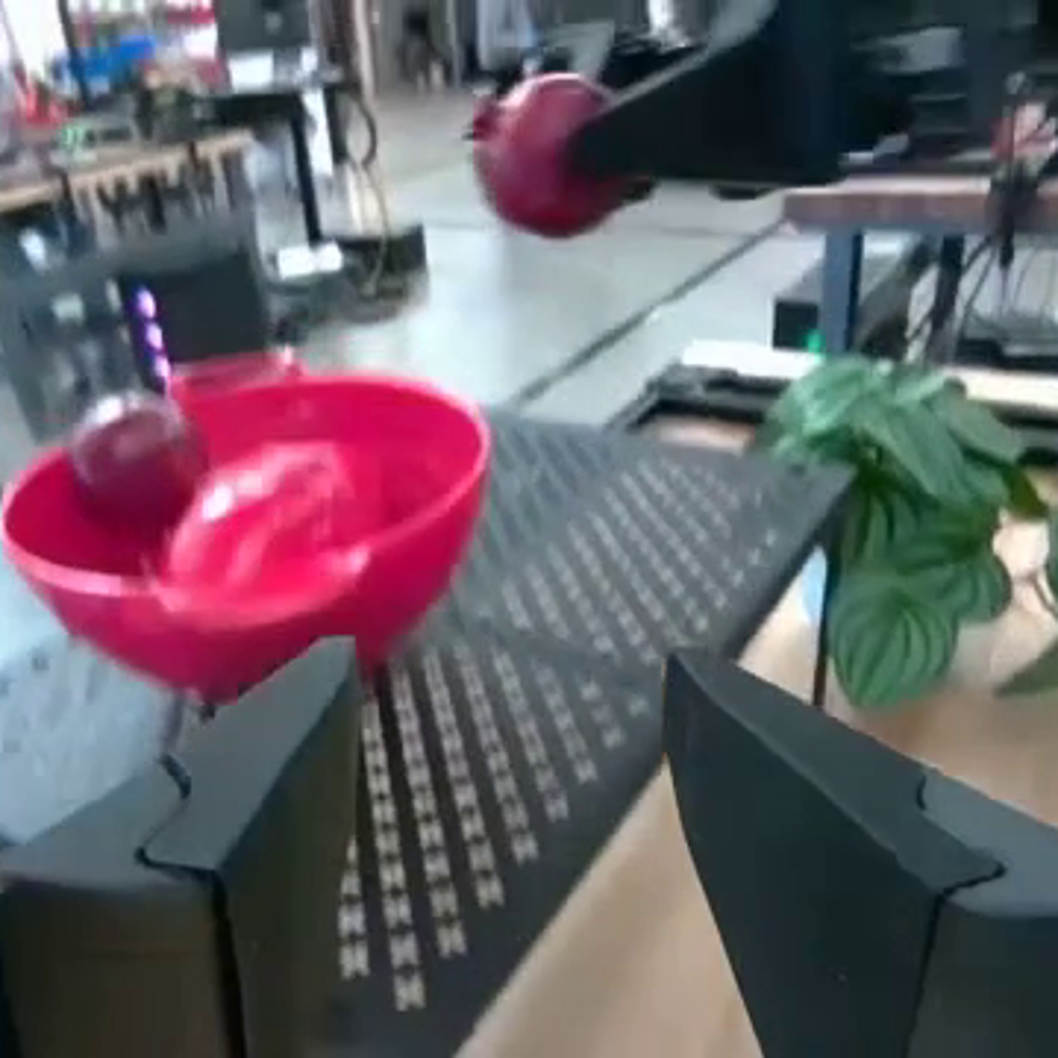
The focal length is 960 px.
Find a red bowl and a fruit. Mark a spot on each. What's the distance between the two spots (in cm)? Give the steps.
Red bowl: pixel (207, 642), depth ≈ 24.1 cm
Fruit: pixel (136, 445), depth ≈ 30.4 cm
Difference in the image plane ≈ 6.7 cm
Depth difference = 30.4 - 24.1 = 6.3 cm
Straight-line distance = sqrt(difference in the image plane^2 + depth difference^2) = sqrt(6.7^2 + 6.3^2) = 9.2 cm
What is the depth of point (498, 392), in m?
3.539
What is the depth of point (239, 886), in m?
0.062
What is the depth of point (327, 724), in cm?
8.6
